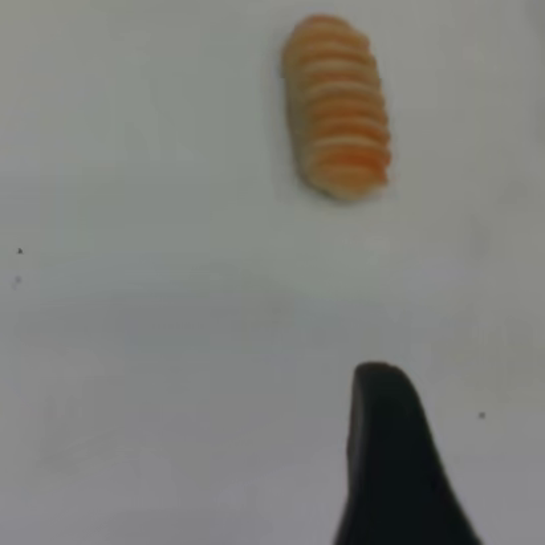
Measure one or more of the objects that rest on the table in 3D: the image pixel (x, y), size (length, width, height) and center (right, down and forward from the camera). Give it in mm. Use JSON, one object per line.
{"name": "orange ridged bread roll", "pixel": [337, 116], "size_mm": [139, 61, 40], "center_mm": [42, -112, 556]}

